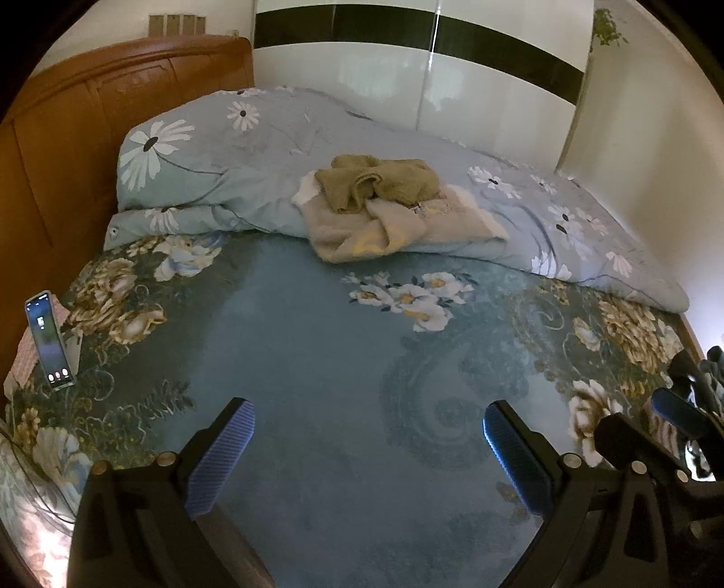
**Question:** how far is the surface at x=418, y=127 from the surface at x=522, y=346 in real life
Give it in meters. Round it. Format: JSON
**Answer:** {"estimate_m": 1.47}

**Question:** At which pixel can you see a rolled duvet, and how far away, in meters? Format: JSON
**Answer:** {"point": [217, 181], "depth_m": 0.48}

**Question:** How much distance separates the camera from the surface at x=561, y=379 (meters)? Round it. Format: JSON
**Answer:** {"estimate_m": 0.35}

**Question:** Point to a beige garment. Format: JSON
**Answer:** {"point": [362, 230]}

